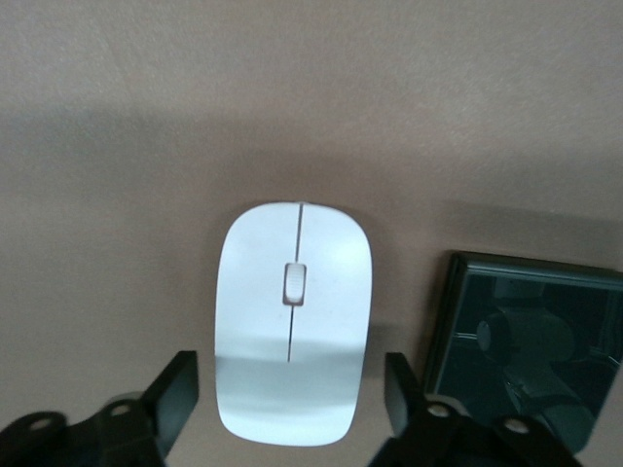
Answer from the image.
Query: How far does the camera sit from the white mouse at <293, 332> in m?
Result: 0.132 m
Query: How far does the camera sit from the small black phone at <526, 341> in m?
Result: 0.145 m
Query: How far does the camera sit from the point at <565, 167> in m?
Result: 0.138 m
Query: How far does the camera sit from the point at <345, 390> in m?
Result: 0.139 m
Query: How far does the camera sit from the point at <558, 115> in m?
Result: 0.132 m
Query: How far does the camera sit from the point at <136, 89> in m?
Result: 0.133 m
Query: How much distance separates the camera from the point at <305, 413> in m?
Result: 0.144 m
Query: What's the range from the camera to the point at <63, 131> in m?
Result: 0.138 m
